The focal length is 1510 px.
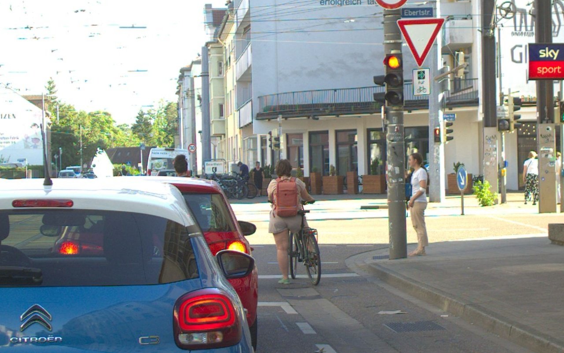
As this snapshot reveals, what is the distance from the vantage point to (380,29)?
244ft

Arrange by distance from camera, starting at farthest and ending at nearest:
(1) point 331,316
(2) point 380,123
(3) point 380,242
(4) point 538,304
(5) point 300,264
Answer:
1. (2) point 380,123
2. (3) point 380,242
3. (5) point 300,264
4. (1) point 331,316
5. (4) point 538,304

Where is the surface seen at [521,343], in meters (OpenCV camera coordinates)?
(2.05, 1.42, 12.93)

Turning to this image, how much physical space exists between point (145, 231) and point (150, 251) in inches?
6.5

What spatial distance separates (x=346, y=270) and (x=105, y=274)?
17035 mm

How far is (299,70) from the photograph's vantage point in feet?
243

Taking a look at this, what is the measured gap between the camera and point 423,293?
1810cm

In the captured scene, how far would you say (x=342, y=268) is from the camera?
22863 mm

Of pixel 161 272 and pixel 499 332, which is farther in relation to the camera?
pixel 499 332

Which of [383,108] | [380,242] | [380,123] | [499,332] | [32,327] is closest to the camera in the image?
[32,327]

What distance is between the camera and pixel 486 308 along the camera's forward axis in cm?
1481

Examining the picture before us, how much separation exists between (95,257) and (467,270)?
14485 millimetres

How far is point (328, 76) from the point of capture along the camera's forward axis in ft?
243

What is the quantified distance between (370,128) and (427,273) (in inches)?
2023

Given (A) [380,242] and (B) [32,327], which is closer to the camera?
(B) [32,327]

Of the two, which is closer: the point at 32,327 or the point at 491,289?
the point at 32,327

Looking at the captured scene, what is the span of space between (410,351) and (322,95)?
202ft

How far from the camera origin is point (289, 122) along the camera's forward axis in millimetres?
74185

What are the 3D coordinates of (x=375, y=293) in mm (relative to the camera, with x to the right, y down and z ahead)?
(1154, 1435, 18749)

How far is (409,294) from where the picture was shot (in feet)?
60.7

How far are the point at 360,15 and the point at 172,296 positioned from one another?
227 feet

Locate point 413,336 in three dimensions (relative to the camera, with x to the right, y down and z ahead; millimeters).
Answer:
(1202, 1452, 13809)

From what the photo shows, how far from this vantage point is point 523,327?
13097mm
